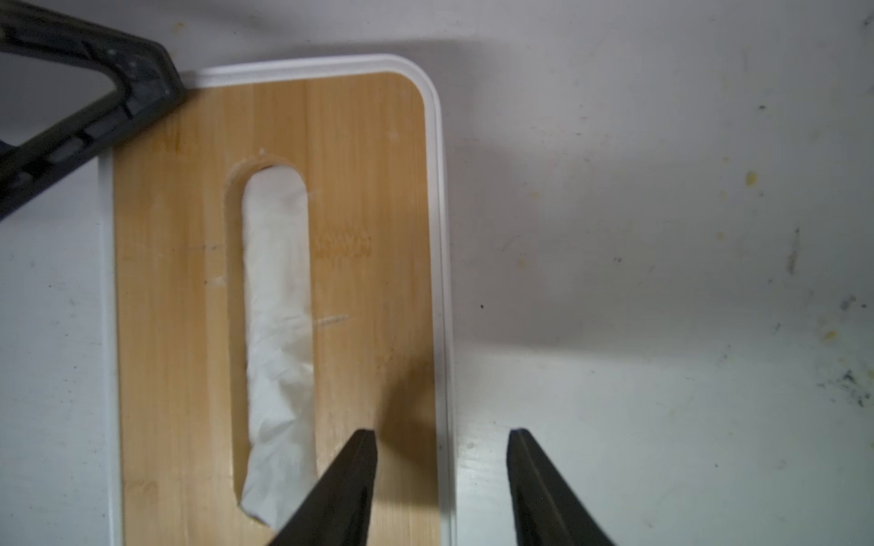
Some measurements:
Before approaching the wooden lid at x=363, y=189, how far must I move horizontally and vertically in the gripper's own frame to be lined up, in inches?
1.0 in left and 2.5 in up

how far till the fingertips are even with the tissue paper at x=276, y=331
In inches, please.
approximately 1.3 in

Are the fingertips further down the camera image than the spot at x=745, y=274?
yes

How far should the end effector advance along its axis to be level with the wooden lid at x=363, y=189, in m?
approximately 0.043 m

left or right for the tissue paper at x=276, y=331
left

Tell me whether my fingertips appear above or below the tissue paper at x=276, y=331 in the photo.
below

